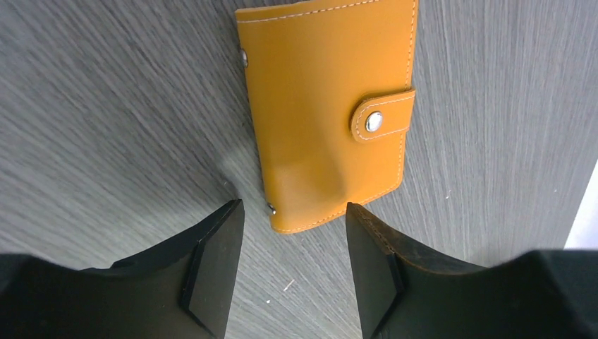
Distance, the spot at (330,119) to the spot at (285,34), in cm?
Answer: around 4.0 centimetres
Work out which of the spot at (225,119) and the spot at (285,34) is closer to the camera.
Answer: the spot at (285,34)
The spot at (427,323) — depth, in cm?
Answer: around 6.1 centimetres
